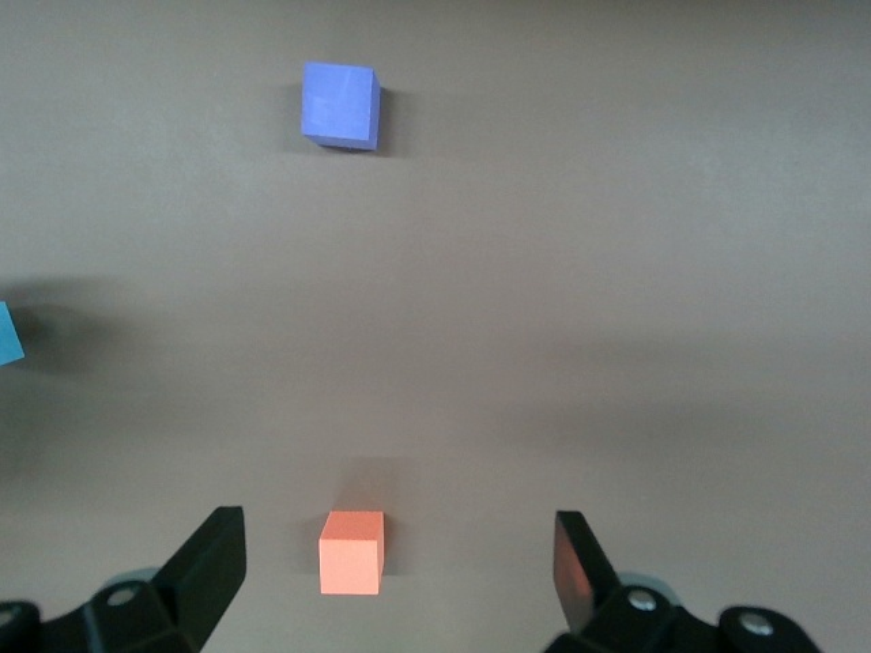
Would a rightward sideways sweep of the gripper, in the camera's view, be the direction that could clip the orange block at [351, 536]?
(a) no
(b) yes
a
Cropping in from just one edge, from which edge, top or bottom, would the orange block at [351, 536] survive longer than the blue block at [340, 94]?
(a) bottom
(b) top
b
